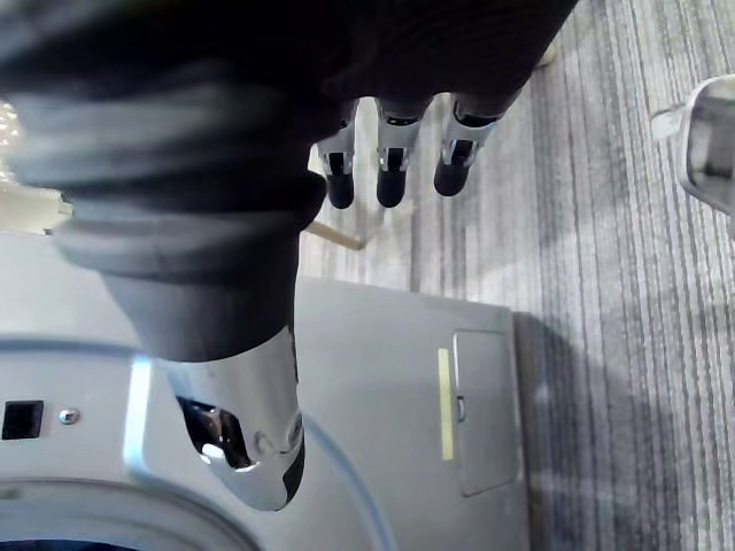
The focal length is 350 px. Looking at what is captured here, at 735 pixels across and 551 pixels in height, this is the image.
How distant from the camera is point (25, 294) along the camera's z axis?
170mm

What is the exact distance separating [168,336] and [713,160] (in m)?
0.216

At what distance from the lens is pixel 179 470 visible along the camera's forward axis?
0.590 ft

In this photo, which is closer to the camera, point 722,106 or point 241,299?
point 241,299

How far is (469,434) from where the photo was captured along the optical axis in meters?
0.324

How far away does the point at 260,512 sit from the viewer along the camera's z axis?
0.200 m

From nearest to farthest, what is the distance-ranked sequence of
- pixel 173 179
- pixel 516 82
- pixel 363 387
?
pixel 173 179 < pixel 516 82 < pixel 363 387

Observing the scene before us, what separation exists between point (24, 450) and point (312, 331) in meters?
0.154

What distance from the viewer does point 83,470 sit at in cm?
15.8

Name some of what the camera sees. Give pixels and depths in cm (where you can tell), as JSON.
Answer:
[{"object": "narrow yellow strip", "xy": [443, 403], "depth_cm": 30.9}, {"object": "small rectangular hatch", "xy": [484, 408]}]

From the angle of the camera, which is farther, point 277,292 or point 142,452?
point 142,452

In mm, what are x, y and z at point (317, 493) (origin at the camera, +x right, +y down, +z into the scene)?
(-27, 131, 222)

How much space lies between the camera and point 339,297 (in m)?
0.266

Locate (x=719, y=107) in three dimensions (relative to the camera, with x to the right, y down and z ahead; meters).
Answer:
(0.153, -0.077, 0.144)

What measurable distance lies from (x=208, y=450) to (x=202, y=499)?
0.476 ft

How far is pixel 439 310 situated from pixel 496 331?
9.7cm

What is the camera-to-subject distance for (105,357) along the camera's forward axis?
17.3 cm

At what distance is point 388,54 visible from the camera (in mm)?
52
